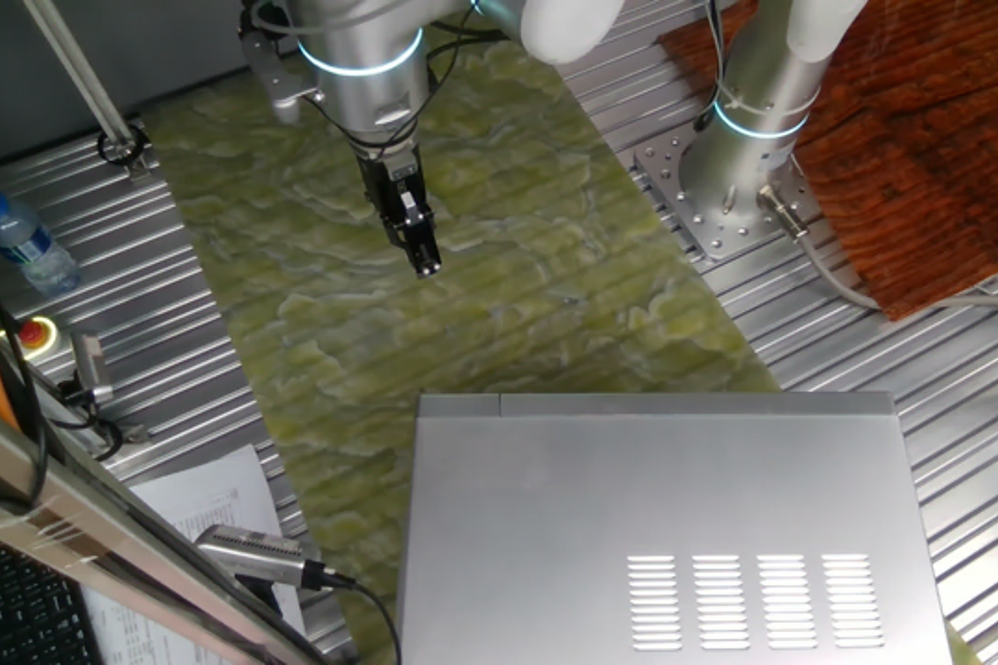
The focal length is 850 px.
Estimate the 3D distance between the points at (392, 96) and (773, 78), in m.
0.50
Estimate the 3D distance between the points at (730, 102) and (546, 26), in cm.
51.0
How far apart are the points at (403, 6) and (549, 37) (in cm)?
11.8
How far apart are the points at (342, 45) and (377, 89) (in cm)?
5.4
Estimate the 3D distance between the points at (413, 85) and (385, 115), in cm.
3.4
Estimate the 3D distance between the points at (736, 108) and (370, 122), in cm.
52.1
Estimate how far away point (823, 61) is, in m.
0.99
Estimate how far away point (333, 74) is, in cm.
69.1
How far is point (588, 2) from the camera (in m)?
0.62
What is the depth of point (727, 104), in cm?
107.5
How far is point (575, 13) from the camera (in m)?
0.62
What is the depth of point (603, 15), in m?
0.64
